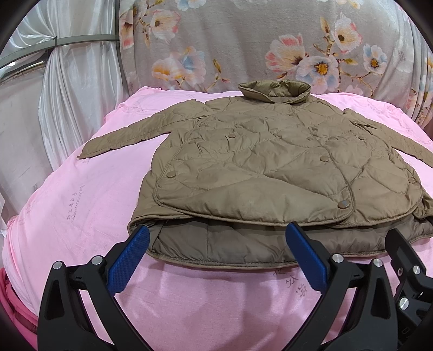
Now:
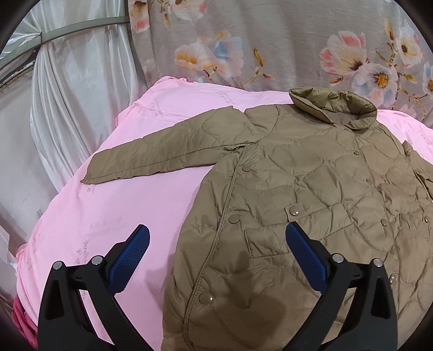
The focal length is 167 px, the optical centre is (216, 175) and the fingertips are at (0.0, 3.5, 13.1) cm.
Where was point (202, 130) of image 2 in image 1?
[173, 113]
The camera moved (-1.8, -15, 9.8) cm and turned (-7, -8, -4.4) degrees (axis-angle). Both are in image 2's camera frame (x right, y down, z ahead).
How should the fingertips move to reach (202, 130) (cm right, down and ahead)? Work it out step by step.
Same point in image 1: (173, 113)
Lens distortion: too large to triangulate
Estimated depth ≈ 34.3 cm
Right of the camera ≈ -3.1 cm
Down from the camera ≈ -9.6 cm
Offset = (right, down, depth) - fingertips = (-3.1, -9.6, 34.3) - (0.0, 3.5, 13.1) = (-3.1, -13.1, 21.2) cm
Is that point where the fingertips would close? no
